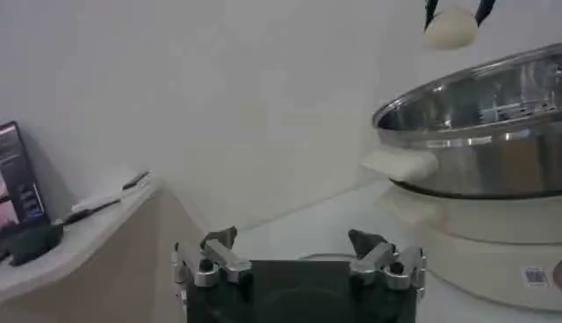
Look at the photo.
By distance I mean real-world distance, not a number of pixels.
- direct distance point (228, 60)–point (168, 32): 14.1 centimeters
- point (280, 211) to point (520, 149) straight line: 56.3 centimeters
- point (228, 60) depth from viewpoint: 64.1 centimeters
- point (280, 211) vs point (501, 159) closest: point (501, 159)
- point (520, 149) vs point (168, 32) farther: point (168, 32)
